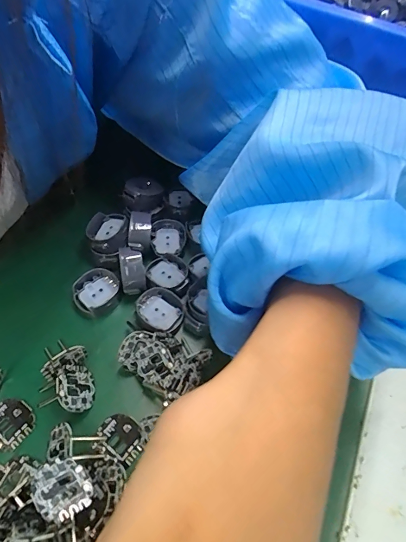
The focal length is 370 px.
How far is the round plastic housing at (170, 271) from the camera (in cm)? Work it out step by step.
Edge pixels: (145, 273), (188, 273)
Real span ≈ 2.8 cm
Span in the image = 188 − 145 = 43 px
Distance from the camera = focal length × real span / span in the image = 370 × 2.8 / 43 = 24.1 cm
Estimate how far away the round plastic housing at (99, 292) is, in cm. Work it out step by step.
Edge pixels: (96, 268), (96, 317)
Real span ≈ 3.1 cm
Span in the image = 317 − 268 = 49 px
Distance from the camera = focal length × real span / span in the image = 370 × 3.1 / 49 = 23.4 cm
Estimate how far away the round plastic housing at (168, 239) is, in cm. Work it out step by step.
Edge pixels: (168, 218), (168, 254)
Real span ≈ 2.5 cm
Span in the image = 254 − 218 = 36 px
Distance from the camera = focal length × real span / span in the image = 370 × 2.5 / 36 = 25.7 cm
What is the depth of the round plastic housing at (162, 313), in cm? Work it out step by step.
Edge pixels: (134, 310), (183, 310)
Real span ≈ 2.9 cm
Span in the image = 183 − 134 = 49 px
Distance from the camera = focal length × real span / span in the image = 370 × 2.9 / 49 = 21.9 cm
